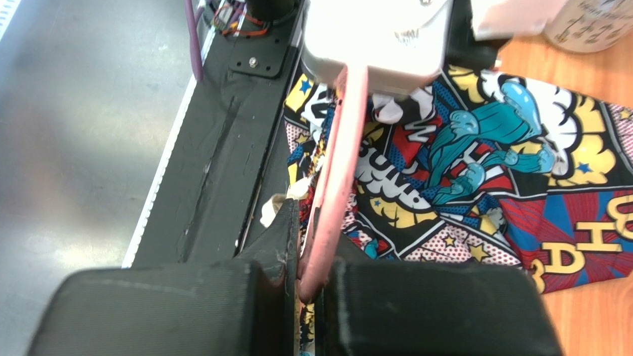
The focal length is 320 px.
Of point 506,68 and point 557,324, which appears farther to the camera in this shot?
point 506,68

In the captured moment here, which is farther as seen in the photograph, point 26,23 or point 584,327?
point 26,23

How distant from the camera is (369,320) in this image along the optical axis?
0.03 meters

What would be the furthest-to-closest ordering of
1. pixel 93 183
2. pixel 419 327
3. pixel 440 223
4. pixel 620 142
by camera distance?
pixel 93 183 → pixel 620 142 → pixel 440 223 → pixel 419 327

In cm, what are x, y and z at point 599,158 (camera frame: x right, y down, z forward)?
(28.2, -1.9, 32.4)

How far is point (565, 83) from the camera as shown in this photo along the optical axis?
0.36 metres

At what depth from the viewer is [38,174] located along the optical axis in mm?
418

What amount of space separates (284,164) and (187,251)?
0.493 feet

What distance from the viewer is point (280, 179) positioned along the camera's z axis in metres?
0.38

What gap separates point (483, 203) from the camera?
0.30 m

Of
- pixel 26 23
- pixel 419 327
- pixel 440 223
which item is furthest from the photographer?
pixel 26 23

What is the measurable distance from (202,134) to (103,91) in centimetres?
17.0

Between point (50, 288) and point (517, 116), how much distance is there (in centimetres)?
55.9

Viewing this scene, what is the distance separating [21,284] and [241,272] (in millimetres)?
509

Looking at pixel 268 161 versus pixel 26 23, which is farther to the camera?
pixel 26 23

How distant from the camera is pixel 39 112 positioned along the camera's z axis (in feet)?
1.45

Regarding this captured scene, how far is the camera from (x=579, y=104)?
338mm

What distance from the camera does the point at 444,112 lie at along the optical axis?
335mm

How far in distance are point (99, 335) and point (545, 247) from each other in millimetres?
372

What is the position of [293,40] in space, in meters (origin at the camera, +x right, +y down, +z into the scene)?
(-0.030, -0.176, 0.414)

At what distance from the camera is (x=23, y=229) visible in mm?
402

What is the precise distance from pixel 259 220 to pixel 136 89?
25.0cm

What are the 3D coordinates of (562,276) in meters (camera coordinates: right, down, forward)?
(0.232, 0.093, 0.306)
